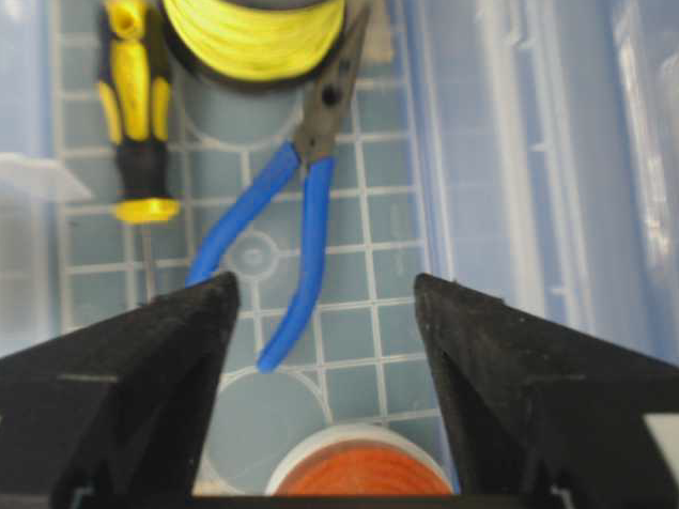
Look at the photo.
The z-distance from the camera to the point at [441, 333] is 0.131 meters.
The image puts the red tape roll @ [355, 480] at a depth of 0.270 meters.
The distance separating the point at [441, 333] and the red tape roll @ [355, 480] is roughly 0.157 meters.
